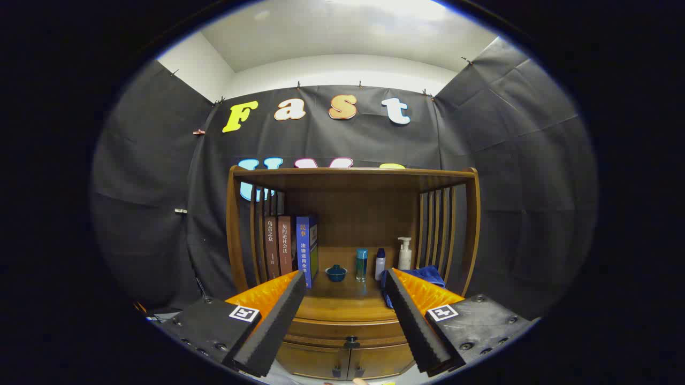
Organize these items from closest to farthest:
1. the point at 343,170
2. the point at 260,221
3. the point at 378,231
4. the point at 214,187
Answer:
the point at 343,170, the point at 260,221, the point at 378,231, the point at 214,187

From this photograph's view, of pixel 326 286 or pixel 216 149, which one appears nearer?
pixel 326 286

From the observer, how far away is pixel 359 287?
0.545 meters

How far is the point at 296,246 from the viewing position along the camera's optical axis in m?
0.532

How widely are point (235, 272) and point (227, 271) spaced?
3.301ft

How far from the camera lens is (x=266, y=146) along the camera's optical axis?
1.035 meters

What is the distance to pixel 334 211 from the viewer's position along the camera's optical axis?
0.730 metres

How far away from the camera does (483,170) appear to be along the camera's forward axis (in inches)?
31.05

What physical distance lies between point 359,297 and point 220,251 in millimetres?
1081

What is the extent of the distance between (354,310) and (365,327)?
8.1 centimetres

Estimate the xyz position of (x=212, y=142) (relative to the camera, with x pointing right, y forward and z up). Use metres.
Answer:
(-1.059, 1.018, 0.519)

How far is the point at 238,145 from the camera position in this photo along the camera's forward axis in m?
1.034

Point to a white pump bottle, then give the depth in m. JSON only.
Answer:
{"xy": [405, 253], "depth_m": 0.618}

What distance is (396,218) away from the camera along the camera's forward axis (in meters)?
0.724

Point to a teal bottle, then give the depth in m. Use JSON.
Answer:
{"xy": [362, 263], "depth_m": 0.608}

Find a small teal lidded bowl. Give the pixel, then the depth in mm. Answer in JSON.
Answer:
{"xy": [336, 272], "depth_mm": 611}

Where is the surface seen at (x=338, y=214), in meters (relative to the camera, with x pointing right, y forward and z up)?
(-0.033, 0.729, -0.070)

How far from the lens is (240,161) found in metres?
1.028

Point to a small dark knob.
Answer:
(351, 339)

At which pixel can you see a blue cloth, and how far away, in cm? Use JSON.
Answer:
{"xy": [426, 276], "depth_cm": 46.7}

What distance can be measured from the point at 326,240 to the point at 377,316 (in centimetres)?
43.4

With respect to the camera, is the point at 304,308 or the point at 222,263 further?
the point at 222,263

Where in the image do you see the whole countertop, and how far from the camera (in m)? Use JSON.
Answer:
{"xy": [348, 307], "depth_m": 0.413}
